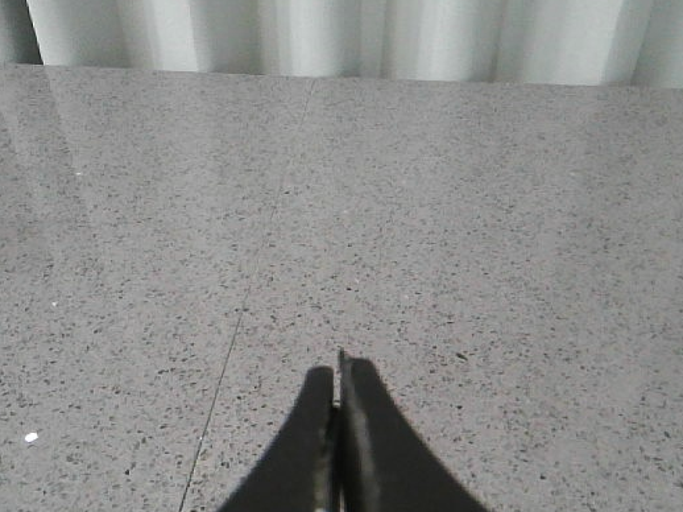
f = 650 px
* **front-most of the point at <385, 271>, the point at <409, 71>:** the point at <385, 271>
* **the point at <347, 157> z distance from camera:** 0.510 m
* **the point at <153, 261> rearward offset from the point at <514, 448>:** 0.101 m
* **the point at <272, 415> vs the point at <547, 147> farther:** the point at <547, 147>
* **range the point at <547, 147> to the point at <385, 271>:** 0.212 m
